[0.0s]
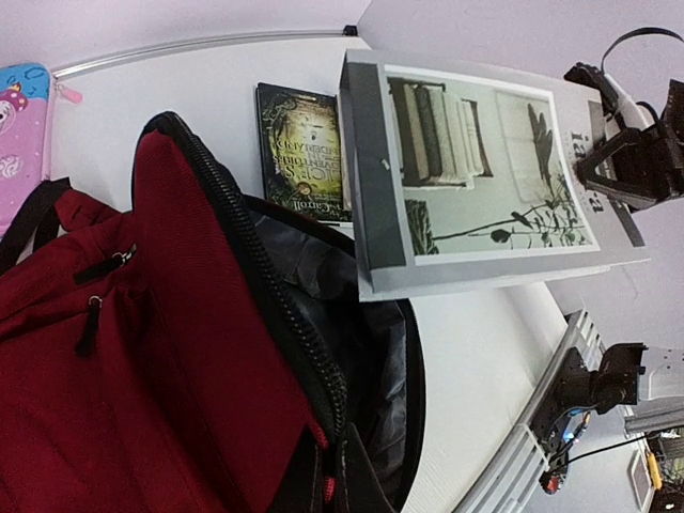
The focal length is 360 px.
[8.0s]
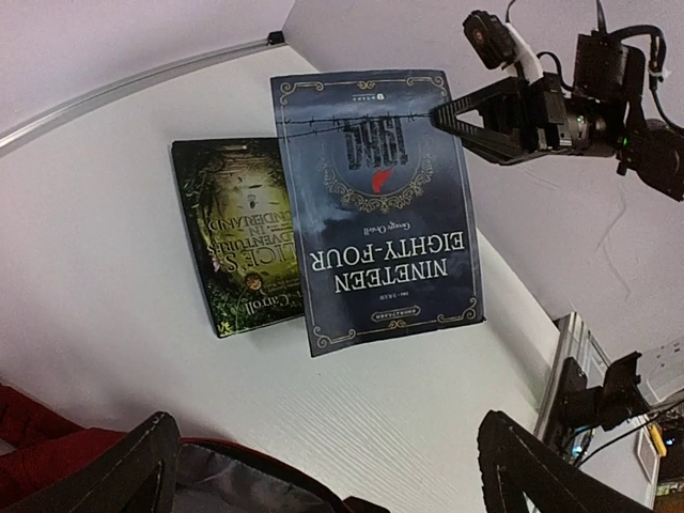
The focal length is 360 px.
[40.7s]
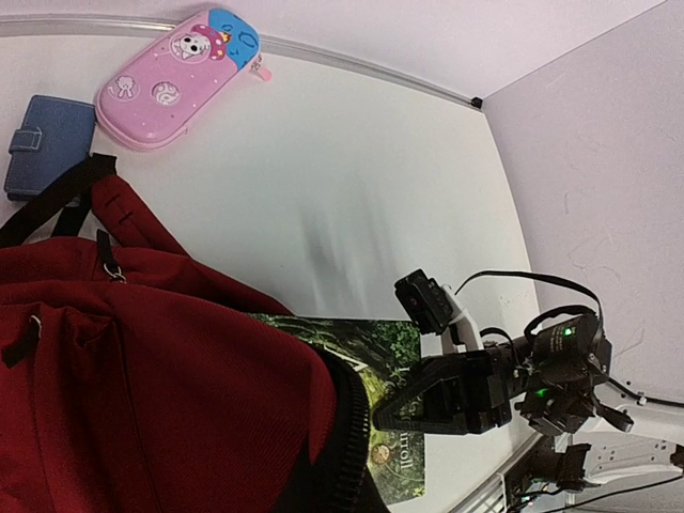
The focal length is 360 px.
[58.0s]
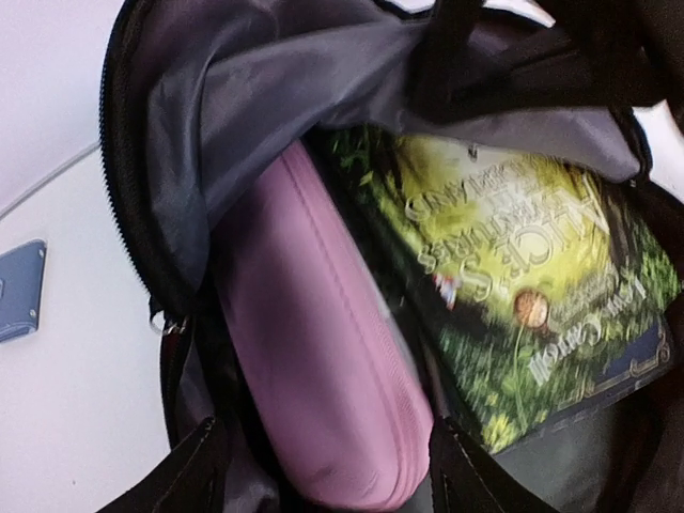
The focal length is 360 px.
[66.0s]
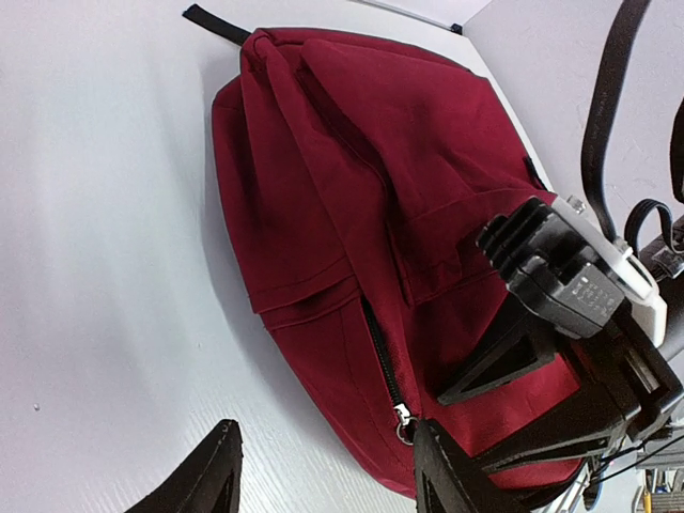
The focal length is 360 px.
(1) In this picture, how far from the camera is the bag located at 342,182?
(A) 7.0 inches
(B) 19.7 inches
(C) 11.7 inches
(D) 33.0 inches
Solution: A
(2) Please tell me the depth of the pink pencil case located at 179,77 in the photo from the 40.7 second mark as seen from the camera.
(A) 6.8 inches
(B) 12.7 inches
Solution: B
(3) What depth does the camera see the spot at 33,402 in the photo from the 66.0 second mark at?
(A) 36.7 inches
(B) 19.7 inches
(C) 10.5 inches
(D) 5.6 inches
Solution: D
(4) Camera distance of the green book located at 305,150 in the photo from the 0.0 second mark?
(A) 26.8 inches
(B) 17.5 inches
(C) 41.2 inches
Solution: B
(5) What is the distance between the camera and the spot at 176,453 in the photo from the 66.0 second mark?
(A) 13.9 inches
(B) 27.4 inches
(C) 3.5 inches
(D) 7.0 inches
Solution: D
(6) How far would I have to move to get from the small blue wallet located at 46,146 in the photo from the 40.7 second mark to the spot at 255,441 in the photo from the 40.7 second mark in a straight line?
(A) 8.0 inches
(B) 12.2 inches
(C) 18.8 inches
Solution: B
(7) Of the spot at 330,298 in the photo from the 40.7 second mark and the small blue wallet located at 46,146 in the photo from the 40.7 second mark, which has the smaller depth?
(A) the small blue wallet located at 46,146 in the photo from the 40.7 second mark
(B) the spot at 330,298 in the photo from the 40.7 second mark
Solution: A
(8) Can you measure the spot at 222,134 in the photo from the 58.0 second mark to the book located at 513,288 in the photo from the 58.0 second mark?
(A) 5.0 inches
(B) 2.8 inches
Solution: A
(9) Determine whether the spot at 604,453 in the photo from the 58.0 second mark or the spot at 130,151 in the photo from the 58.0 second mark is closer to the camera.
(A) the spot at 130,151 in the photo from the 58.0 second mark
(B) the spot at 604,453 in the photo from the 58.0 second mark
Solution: A
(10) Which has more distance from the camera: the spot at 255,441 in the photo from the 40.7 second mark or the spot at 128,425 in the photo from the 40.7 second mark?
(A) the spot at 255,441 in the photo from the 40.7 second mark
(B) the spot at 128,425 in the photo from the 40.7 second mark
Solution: B
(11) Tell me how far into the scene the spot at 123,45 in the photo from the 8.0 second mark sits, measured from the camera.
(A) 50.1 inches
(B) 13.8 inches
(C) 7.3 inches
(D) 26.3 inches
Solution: B
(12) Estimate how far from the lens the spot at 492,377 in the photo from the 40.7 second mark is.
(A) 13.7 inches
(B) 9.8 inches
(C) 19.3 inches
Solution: B
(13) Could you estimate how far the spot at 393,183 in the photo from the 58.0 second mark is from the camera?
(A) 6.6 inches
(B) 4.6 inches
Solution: A
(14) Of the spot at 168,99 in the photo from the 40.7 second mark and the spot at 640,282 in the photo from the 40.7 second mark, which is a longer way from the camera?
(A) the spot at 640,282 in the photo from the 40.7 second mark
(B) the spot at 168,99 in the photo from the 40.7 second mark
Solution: A
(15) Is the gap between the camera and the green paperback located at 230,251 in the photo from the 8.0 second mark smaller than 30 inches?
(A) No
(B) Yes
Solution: B
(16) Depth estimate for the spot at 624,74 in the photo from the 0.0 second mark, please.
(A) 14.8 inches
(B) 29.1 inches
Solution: A
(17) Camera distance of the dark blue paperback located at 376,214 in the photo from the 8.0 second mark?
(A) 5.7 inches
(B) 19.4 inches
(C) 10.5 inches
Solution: C
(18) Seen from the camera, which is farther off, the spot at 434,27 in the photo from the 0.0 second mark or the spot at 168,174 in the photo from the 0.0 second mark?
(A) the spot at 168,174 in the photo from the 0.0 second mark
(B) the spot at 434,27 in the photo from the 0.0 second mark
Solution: B
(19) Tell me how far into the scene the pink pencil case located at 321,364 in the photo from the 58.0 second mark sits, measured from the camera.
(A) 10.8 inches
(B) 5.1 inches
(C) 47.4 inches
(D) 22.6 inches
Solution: B
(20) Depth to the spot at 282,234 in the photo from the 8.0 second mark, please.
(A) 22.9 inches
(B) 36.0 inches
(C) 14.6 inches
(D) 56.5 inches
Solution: C
